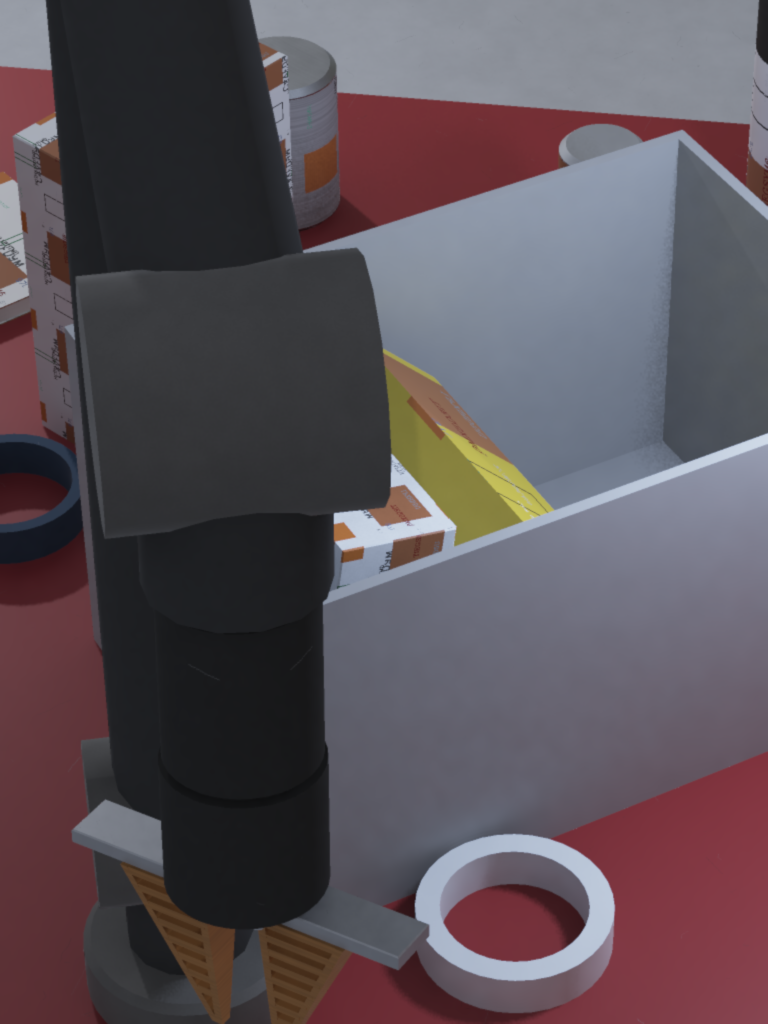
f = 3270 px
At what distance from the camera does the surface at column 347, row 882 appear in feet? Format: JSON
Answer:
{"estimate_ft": 5.5}
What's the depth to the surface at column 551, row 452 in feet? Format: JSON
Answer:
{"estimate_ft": 6.3}
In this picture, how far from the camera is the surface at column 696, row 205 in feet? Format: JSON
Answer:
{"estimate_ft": 6.0}
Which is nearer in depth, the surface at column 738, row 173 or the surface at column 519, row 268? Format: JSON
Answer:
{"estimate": "surface at column 519, row 268"}
